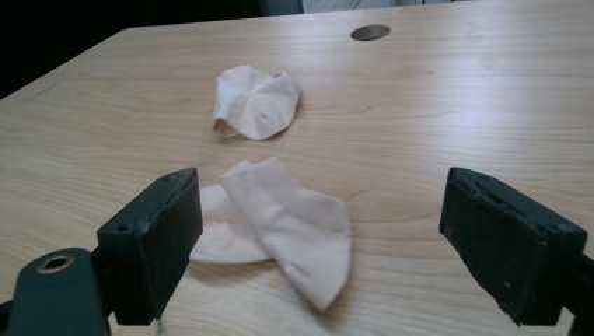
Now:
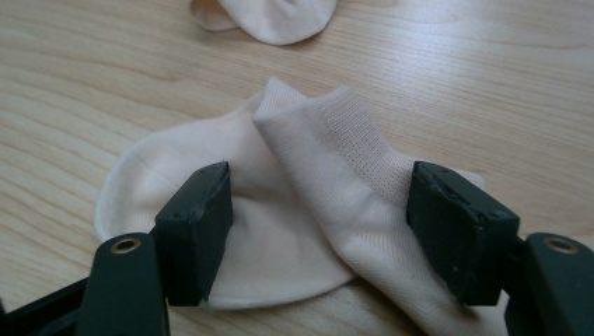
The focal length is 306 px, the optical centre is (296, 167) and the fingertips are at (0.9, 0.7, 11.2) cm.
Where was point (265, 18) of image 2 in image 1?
[254, 127]
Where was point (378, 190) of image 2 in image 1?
[287, 209]
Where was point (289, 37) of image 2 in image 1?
[265, 135]
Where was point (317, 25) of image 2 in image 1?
[281, 126]
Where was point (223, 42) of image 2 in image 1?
[232, 143]
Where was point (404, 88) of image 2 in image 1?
[329, 153]
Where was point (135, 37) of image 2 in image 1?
[188, 146]
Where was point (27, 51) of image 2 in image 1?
[137, 161]
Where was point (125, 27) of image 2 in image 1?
[183, 142]
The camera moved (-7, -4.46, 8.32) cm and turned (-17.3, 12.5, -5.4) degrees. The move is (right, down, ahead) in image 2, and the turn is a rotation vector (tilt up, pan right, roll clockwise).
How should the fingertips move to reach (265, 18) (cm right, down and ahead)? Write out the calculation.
Match in image 1: (254, 127)
Lens distortion: small
Corrected for the turn = (254, 127) rotated by (17.3, -12.5, 5.4) degrees = (184, 12)
Parallax in x = 184 - 265 = -81 px
Pixels from centre = 184 - 296 = -112 px
Depth = (focal length * move right - pixels from centre * move ahead) / parallax = (306 * (-7) - (-112) * 8.32) / (-81) = (-2142 - (-931.84)) / (-81) = -1210.16 / (-81) = 14.9 cm
Right of the camera = (x - centre x) * depth / focal length = (265 - 296) * 14.9 / 306 = -1.5 cm
Down from the camera = (y - centre y) * depth / focal length = (18 - 167) * 14.9 / 306 = -7.3 cm
From the fingertips = (right, down, depth) - fingertips = (-1.5, -7.3, 14.9) - (0.9, 0.7, 11.2) = (-2.4, -8.0, 3.7) cm
Would closing now pinch that exact spot? no
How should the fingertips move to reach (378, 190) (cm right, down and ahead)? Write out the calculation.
Match in image 1: (287, 209)
Lens distortion: small
Corrected for the turn = (287, 209) rotated by (17.3, -12.5, 5.4) degrees = (218, 111)
Parallax in x = 218 - 378 = -160 px
Pixels from centre = 218 - 296 = -78 px
Depth = (focal length * move right - pixels from centre * move ahead) / parallax = (306 * (-7) - (-78) * 8.32) / (-160) = (-2142 - (-648.96)) / (-160) = -1493.04 / (-160) = 9.3 cm
Right of the camera = (x - centre x) * depth / focal length = (378 - 296) * 9.3 / 306 = 2.5 cm
Down from the camera = (y - centre y) * depth / focal length = (190 - 167) * 9.3 / 306 = 0.7 cm
From the fingertips = (right, down, depth) - fingertips = (2.5, 0.7, 9.3) - (0.9, 0.7, 11.2) = (1.6, 0.0, -1.9) cm
Would closing now pinch that exact spot? yes
